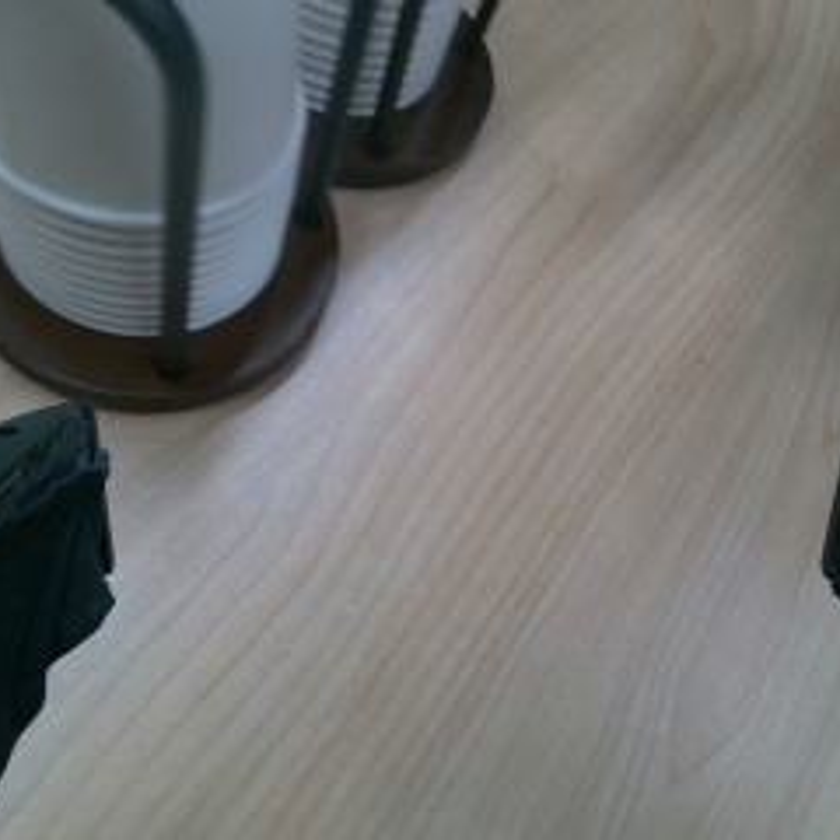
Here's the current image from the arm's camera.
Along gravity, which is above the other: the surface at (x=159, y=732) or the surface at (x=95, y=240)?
the surface at (x=95, y=240)

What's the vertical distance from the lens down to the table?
19 cm

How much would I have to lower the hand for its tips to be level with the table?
10 cm

